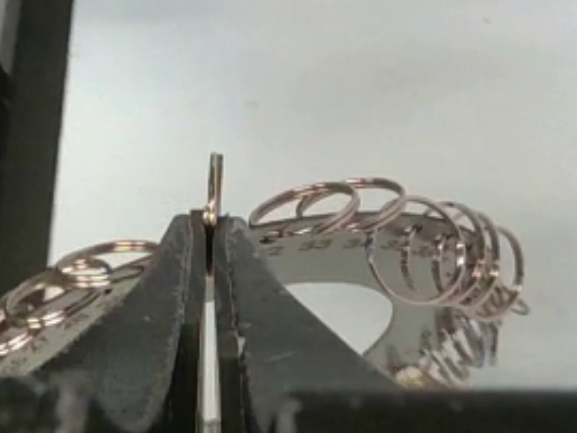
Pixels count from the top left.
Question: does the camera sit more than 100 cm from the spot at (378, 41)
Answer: nope

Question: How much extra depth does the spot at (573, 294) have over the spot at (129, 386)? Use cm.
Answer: 28.0

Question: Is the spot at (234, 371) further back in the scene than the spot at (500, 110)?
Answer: nope

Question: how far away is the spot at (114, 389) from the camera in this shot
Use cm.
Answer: 7.7

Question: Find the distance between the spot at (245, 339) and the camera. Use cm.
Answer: 9.1

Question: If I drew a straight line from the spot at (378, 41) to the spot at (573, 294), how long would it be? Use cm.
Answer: 15.2

